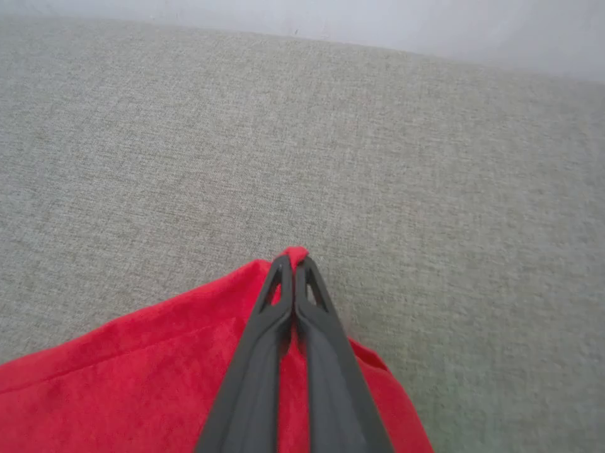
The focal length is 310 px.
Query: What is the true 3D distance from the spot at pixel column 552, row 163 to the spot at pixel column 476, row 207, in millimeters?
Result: approx. 67 mm
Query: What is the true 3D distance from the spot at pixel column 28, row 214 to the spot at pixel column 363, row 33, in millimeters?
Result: approx. 346 mm
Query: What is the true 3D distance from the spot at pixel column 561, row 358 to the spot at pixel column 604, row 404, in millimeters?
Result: approx. 24 mm
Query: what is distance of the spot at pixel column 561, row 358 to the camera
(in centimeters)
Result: approx. 13.3 cm
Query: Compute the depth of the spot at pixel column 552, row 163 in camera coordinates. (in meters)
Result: approx. 0.186 m
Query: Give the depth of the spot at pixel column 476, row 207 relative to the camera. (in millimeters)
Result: approx. 166 mm
